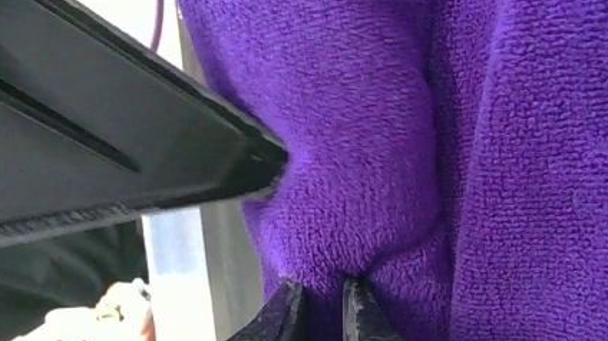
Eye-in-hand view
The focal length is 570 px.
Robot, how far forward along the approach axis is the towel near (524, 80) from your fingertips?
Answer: 0.6 cm
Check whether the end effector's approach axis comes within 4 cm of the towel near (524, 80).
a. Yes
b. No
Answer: b
